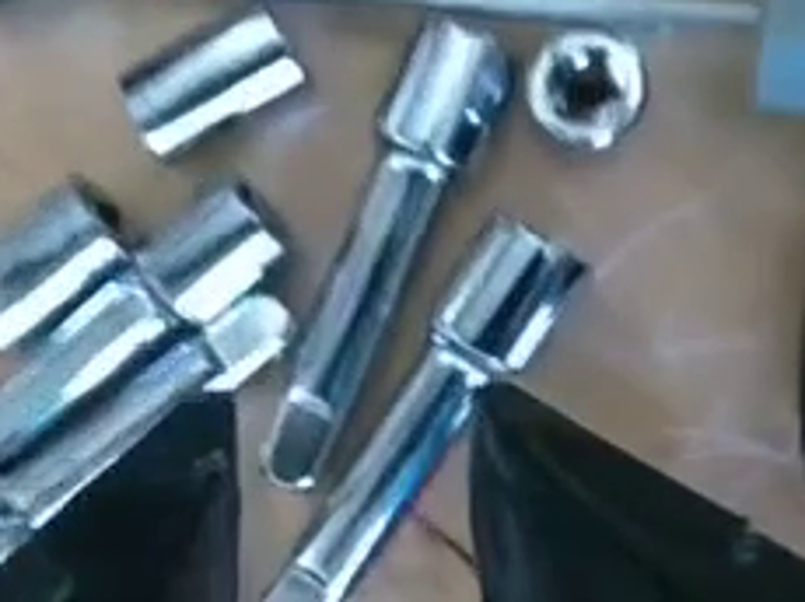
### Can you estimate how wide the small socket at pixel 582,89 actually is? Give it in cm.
1.7

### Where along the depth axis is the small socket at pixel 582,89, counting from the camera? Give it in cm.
16.4

